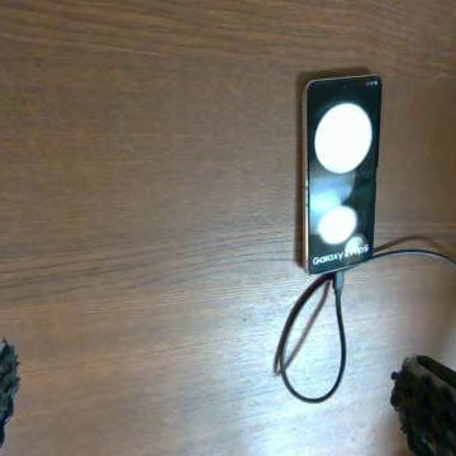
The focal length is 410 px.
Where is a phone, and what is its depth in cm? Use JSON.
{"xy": [342, 99], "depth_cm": 32.2}
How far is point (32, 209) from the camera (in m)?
0.274
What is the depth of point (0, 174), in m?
0.260
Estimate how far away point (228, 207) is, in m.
0.325
